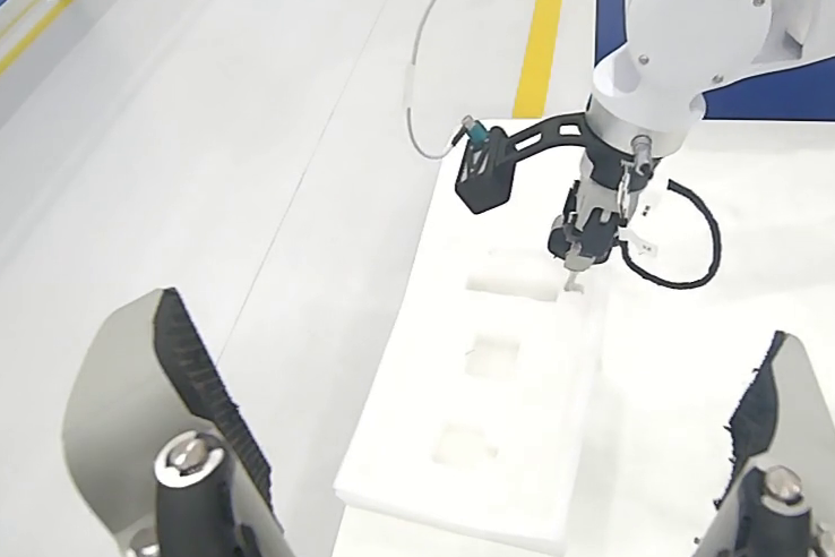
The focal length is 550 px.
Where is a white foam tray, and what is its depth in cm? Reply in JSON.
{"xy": [471, 427], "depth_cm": 48.0}
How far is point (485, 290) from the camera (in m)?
0.566
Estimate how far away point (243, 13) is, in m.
2.259
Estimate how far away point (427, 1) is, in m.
2.112
